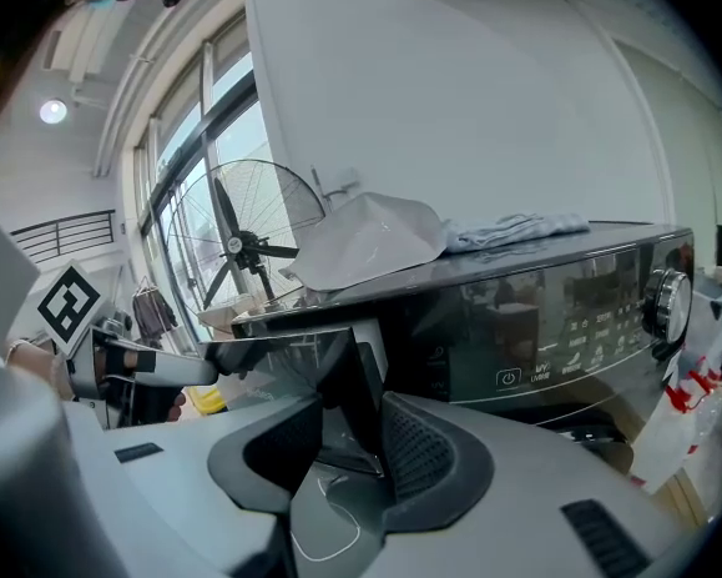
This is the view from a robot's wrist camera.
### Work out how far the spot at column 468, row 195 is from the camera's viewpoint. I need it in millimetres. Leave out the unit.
690

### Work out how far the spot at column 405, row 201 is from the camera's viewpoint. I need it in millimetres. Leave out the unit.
205

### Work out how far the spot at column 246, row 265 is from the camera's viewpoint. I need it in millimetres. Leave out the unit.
744

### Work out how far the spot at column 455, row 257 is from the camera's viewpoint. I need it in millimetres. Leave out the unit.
185

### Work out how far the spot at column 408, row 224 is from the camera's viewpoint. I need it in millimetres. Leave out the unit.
205

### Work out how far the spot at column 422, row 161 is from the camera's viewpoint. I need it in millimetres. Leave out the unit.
705

